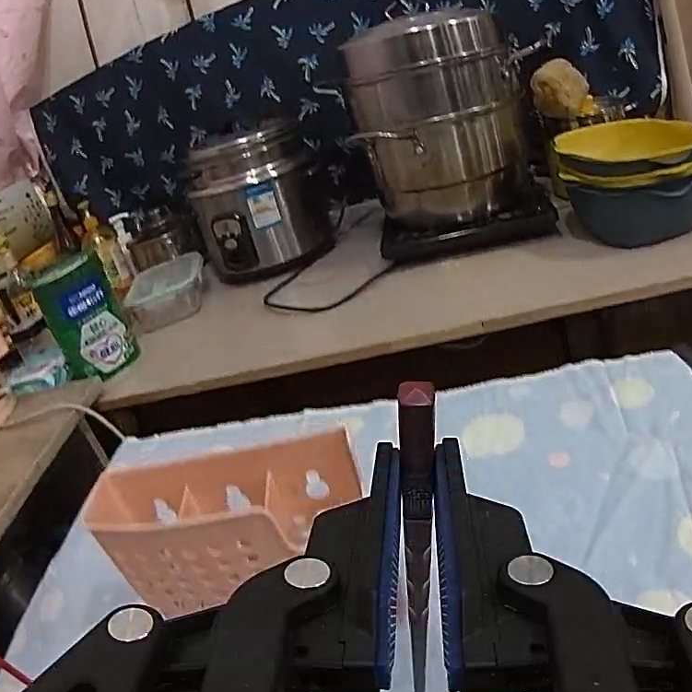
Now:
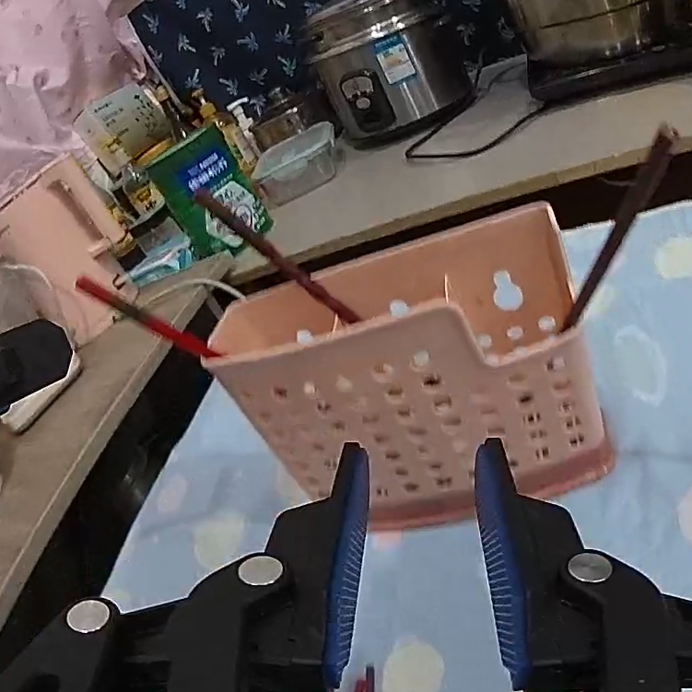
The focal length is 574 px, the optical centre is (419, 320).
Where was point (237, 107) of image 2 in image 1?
[118, 221]
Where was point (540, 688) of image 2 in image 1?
on the gripper
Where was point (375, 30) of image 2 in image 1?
[249, 176]
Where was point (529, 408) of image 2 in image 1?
hidden
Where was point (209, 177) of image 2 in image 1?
[86, 306]
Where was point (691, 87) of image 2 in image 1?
[530, 256]
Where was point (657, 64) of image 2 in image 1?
[501, 231]
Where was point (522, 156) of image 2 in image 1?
[365, 318]
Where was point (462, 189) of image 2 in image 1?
[307, 347]
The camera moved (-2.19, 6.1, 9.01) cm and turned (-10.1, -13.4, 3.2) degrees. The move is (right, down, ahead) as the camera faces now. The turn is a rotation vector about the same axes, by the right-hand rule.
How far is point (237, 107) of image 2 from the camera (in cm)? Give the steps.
In image 1: (118, 221)
Lens distortion: too large to triangulate
Depth by eye ~ 117.4 cm
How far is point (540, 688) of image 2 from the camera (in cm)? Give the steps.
In image 1: it moves with the camera, so can't triangulate
Depth by eye ~ 6.5 cm
